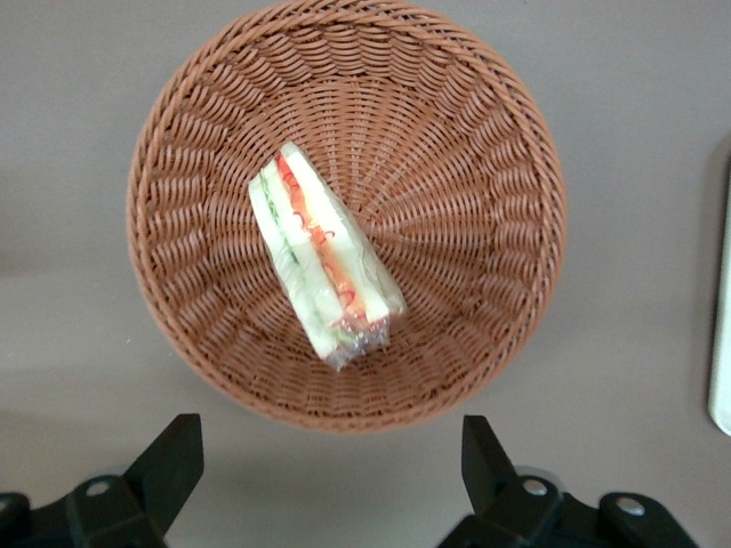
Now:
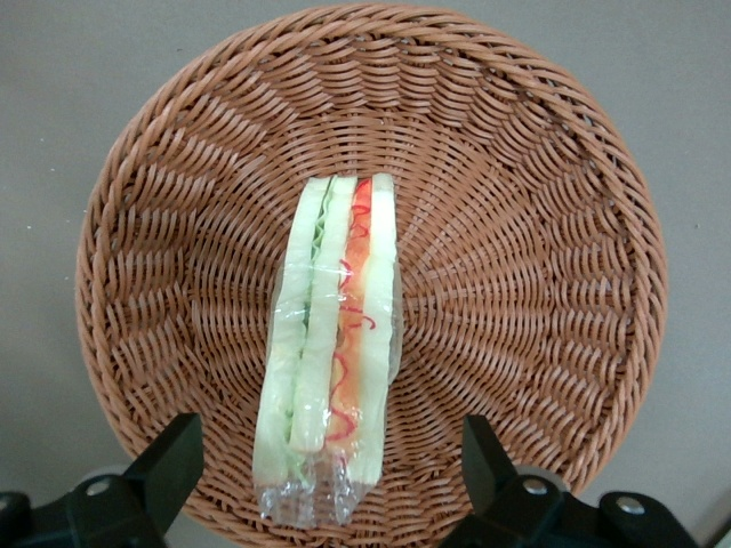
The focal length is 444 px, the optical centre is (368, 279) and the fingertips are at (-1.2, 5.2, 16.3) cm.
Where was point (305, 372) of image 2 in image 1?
[310, 284]
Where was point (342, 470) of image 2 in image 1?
[365, 321]
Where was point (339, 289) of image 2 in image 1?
[303, 229]
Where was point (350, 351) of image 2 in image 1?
[328, 256]
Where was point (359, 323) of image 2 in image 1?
[324, 238]
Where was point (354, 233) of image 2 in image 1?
[291, 192]
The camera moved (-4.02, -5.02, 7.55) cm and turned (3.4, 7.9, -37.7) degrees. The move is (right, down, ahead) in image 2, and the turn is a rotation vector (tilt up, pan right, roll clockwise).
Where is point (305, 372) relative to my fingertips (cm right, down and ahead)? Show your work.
Same point in image 1: (310, 284)
Lens distortion: small
Corrected for the turn = (310, 284) rotated by (-3.4, -7.9, 37.7) degrees = (252, 252)
Shift in y = 252 - 372 = -120 px
Pixels from centre = 252 - 279 = -27 px
Depth = (focal length * move down - pixels from centre * move ahead) / shift = (444 * (-5.02) - (-27) * 7.55) / (-120) = (-2228.88 - (-203.85)) / (-120) = -2025.03 / (-120) = 16.9 cm
Right of the camera = (x - centre x) * depth / focal length = (305 - 368) * 16.9 / 444 = -2.4 cm
Down from the camera = (y - centre y) * depth / focal length = (372 - 279) * 16.9 / 444 = 3.5 cm
Offset = (right, down, depth) - fingertips = (-2.4, 3.5, 16.9) - (-1.2, 5.2, 16.3) = (-1.2, -1.7, 0.6) cm
Between the fingers? maybe
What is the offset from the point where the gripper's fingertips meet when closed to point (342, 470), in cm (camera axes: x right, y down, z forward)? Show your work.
Same point in image 1: (365, 321)
Lens distortion: small
Corrected for the turn = (365, 321) rotated by (-3.4, -7.9, 37.7) degrees = (273, 316)
Shift in y = 316 - 470 = -154 px
Pixels from centre = 316 - 279 = 37 px
Depth = (focal length * move down - pixels from centre * move ahead) / shift = (444 * (-5.02) - 37 * 7.55) / (-154) = (-2228.88 - 279.35) / (-154) = -2508.23 / (-154) = 16.3 cm
Right of the camera = (x - centre x) * depth / focal length = (342 - 368) * 16.3 / 444 = -1.0 cm
Down from the camera = (y - centre y) * depth / focal length = (470 - 279) * 16.3 / 444 = 7.0 cm
Offset = (right, down, depth) - fingertips = (-1.0, 7.0, 16.3) - (-1.2, 5.2, 16.3) = (0.2, 1.8, 0.0) cm
Between the fingers? maybe
